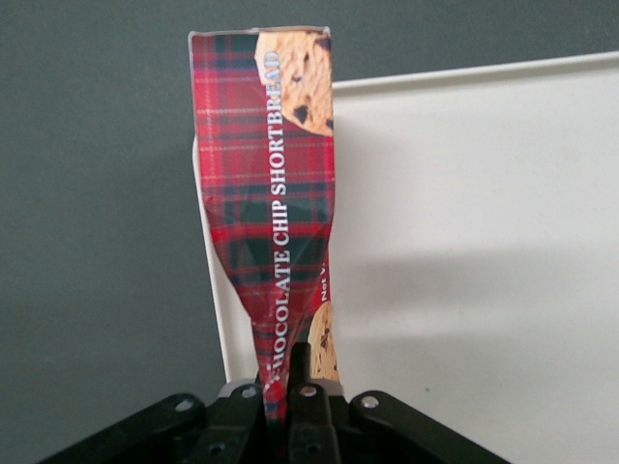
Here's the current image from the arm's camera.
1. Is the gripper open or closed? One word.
Closed
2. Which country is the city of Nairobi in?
Nairobi is in Kenya.
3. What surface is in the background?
A plain dark grey surface
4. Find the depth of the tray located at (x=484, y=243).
I'd say 218 mm.
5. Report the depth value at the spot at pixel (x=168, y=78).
Approximately 209 mm.
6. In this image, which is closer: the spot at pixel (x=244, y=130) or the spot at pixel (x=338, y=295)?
the spot at pixel (x=244, y=130)
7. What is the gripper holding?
It is holding a red plaid box of chocolate chip shortbread.
